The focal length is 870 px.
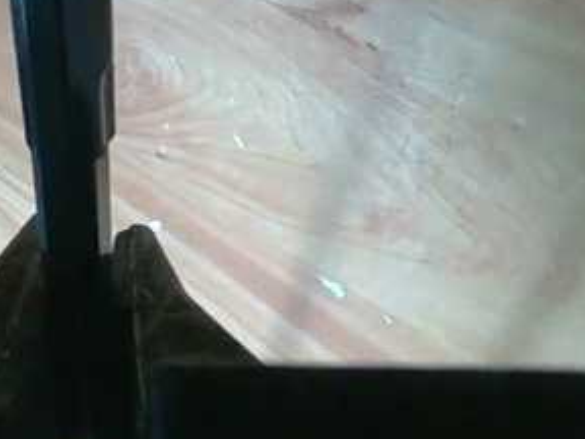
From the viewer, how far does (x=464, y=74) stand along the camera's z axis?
20.7 cm

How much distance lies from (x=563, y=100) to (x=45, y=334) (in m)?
0.133

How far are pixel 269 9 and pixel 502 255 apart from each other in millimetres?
83

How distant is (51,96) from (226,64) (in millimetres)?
153

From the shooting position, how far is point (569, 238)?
205mm

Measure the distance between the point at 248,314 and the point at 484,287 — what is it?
68mm

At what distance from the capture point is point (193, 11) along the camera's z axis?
9.40 inches

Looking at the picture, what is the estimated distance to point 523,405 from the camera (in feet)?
0.121

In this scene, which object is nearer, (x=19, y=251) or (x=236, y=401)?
(x=236, y=401)

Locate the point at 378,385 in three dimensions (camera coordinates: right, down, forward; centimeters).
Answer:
(0.3, 0.7, 3.7)

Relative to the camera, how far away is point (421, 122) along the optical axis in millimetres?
215

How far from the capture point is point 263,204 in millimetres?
242

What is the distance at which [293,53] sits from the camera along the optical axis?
0.227m

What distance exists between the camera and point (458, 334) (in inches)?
8.79

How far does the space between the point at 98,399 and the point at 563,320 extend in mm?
128

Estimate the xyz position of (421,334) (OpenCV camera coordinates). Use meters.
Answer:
(0.030, 0.028, 0.228)

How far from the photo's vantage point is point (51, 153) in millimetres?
92

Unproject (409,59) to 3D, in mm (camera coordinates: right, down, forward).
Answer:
(27, -38, 212)
